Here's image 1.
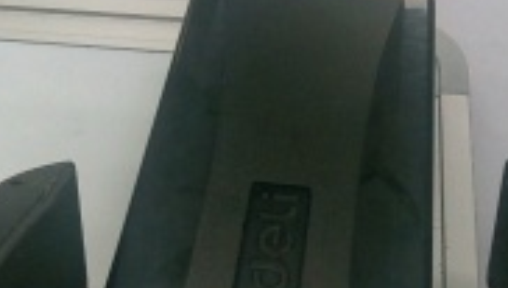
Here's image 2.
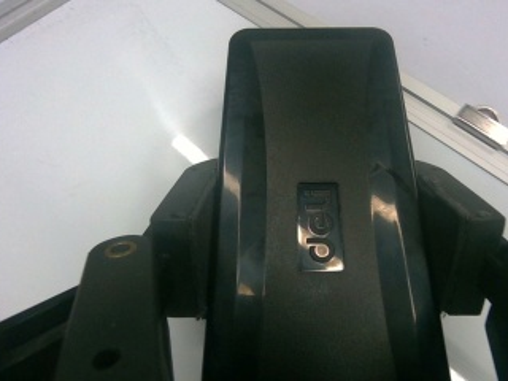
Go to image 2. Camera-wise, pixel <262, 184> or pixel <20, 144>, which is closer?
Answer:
pixel <262, 184>
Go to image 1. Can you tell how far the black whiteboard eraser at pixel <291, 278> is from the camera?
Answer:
9.2 cm
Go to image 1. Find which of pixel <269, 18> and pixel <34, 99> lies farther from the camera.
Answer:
pixel <34, 99>
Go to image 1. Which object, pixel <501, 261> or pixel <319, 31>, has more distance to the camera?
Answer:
pixel <319, 31>
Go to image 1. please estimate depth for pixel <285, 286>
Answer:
9.1 cm
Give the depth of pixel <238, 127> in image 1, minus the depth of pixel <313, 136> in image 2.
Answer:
2.2 cm
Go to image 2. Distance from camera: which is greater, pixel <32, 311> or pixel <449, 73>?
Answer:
pixel <449, 73>
